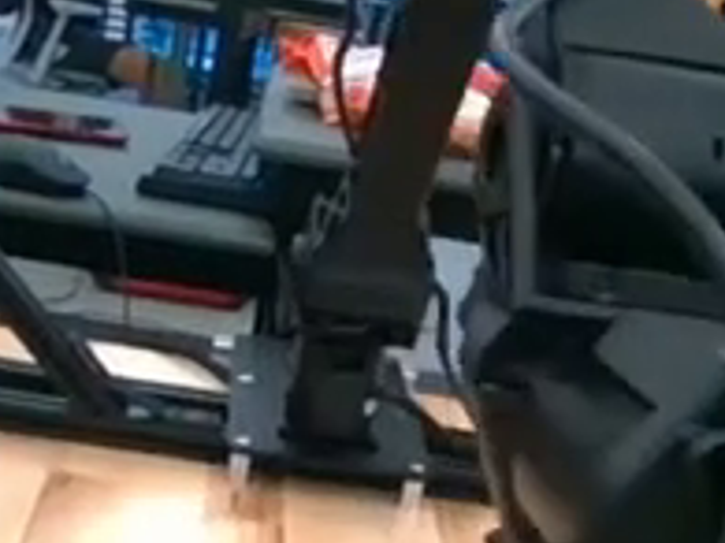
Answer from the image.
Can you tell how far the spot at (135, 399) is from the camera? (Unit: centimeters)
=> 75.5 cm
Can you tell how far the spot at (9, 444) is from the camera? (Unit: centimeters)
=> 70.1 cm
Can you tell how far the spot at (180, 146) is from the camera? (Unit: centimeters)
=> 123.6 cm
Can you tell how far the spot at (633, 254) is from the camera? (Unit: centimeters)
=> 32.3 cm
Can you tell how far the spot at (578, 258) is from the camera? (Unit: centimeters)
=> 32.2 cm
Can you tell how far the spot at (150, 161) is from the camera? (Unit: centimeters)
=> 119.0 cm
